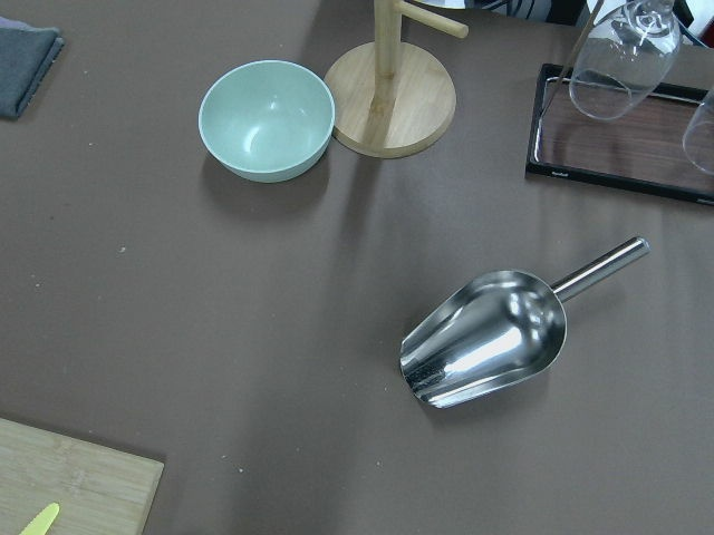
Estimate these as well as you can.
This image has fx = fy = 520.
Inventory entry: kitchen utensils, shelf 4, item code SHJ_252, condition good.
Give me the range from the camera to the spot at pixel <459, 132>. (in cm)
About 56cm.
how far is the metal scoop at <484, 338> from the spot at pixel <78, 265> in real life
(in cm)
About 40cm.
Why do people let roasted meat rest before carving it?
Resting helps the meat hold on to its juices when it is cut.
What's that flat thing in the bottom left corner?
A light wooden board
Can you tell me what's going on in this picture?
A brown tabletop holds a shiny metal scoop, a pale green bowl, a wooden stand with a round base, a dark tray with clear glasses, a folded cloth and part of a wooden board.
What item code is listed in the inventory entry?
The item code listed is SHJ_252.
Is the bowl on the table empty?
Yes, the bowl is empty.
